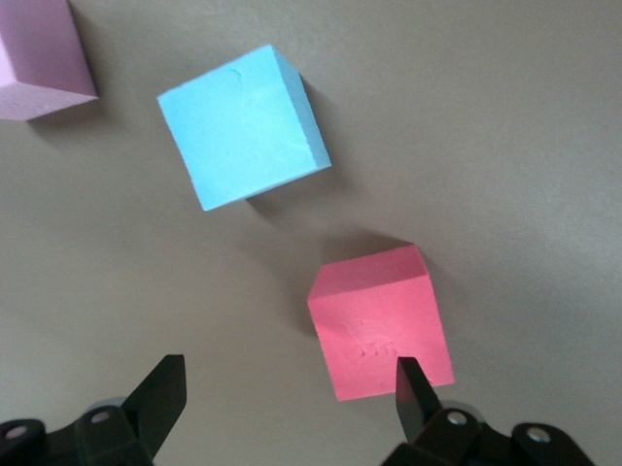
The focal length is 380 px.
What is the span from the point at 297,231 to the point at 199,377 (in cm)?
13.8

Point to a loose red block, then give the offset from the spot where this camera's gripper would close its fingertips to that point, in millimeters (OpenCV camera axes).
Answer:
(379, 320), offset (43, -20, 24)

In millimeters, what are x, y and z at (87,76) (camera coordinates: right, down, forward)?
(-145, -103, 239)

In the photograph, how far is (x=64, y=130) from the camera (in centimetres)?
25.4

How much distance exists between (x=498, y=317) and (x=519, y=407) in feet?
0.220

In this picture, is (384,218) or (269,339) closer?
(384,218)

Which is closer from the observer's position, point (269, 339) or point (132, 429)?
point (132, 429)

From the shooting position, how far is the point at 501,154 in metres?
0.217

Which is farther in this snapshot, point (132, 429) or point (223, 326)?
point (223, 326)

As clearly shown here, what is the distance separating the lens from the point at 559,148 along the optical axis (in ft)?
0.693

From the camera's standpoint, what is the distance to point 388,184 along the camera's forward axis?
230 millimetres

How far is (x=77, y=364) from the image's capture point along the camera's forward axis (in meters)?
0.297

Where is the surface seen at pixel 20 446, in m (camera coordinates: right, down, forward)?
(-0.072, 0.052, 0.092)

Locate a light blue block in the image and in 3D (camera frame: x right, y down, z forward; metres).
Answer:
(242, 127), at (-0.034, -0.051, 0.176)

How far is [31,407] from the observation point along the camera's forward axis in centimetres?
31.5

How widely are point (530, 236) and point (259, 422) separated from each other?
0.230 meters

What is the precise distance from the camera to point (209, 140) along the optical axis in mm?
180

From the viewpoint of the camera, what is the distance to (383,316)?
0.188m

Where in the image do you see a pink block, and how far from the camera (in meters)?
(39, 52), 0.206 meters

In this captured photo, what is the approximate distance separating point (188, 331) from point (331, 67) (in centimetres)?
20.5
